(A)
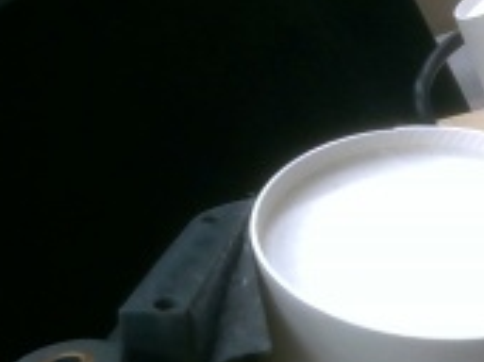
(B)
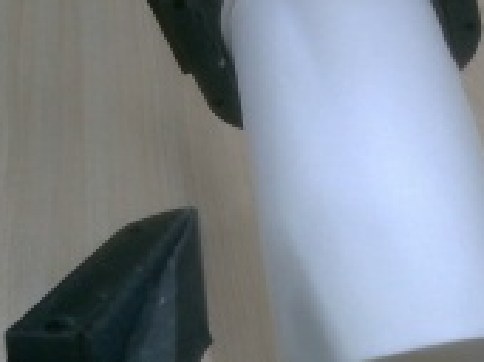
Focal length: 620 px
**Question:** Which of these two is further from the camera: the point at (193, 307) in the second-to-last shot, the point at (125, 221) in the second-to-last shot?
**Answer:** point at (125, 221) in the second-to-last shot

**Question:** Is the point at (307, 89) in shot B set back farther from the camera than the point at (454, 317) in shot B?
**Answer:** yes

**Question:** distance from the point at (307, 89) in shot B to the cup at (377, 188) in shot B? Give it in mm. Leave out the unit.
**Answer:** 26

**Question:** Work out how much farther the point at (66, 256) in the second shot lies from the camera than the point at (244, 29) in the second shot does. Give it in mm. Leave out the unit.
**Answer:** 89

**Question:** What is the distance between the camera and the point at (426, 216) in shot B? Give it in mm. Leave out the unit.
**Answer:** 103

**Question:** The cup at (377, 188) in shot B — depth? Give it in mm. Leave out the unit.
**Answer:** 107

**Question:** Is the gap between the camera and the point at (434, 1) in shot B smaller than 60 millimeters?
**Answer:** no

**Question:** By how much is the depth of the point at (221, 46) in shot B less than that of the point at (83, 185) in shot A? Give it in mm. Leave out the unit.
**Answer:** 1211

